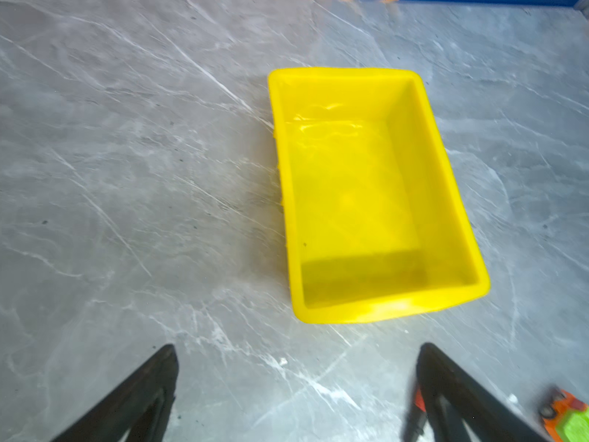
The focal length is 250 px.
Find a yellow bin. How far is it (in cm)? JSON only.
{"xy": [385, 258], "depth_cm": 29.3}
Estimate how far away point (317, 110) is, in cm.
31.8
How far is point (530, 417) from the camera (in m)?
0.263
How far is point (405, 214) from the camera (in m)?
0.313
